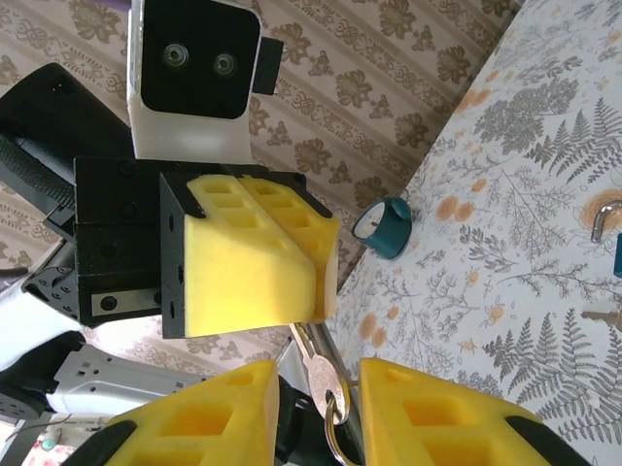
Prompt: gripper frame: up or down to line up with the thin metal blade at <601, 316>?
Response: You'd move down.

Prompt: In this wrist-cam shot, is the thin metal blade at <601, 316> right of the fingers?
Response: Yes

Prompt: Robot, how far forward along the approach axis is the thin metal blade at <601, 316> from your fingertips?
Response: Roughly 160 mm ahead of the tips.

